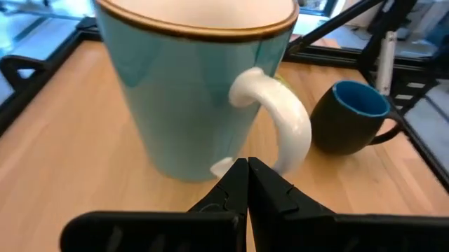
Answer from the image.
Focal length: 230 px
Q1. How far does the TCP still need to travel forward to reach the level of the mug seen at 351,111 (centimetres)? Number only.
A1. 21.6

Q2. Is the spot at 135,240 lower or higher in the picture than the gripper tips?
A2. lower

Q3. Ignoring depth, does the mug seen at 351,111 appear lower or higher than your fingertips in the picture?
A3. higher

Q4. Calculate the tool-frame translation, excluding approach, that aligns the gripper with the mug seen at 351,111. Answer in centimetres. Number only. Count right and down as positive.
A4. [+16.8, +3.2]

